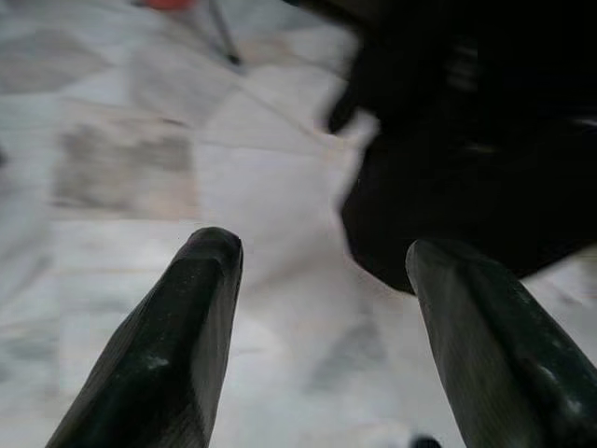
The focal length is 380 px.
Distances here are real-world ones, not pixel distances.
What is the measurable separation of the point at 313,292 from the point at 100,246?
0.444 meters

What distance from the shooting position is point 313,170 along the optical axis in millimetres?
881

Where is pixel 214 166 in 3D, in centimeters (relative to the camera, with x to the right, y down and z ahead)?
(-19.6, -12.9, 84.8)

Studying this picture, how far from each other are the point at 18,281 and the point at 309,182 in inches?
24.40

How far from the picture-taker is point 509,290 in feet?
0.219

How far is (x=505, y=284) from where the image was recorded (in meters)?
0.068

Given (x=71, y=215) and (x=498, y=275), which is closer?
(x=498, y=275)

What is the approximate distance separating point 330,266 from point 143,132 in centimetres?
52.8

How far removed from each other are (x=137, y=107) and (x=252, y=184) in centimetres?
34.4

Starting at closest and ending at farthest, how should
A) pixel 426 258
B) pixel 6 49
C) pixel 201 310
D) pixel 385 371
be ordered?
pixel 201 310, pixel 426 258, pixel 385 371, pixel 6 49

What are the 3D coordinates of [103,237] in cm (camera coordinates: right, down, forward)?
(-40.4, 2.8, 76.5)

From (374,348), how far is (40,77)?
0.992 meters

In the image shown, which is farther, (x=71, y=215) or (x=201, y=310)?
(x=71, y=215)

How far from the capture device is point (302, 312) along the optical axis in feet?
2.492

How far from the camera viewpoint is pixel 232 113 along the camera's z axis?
92.3 cm

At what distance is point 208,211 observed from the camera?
0.801 m

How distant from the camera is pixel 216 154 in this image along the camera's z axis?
862 millimetres

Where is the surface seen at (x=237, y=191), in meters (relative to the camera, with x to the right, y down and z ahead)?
(-0.140, -0.071, 0.829)

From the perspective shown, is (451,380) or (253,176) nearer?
(451,380)

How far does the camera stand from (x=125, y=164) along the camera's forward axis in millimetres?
826

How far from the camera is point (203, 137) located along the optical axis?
0.879 m

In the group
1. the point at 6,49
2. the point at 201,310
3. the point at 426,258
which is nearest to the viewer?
the point at 201,310

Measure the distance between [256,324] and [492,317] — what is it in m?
0.703
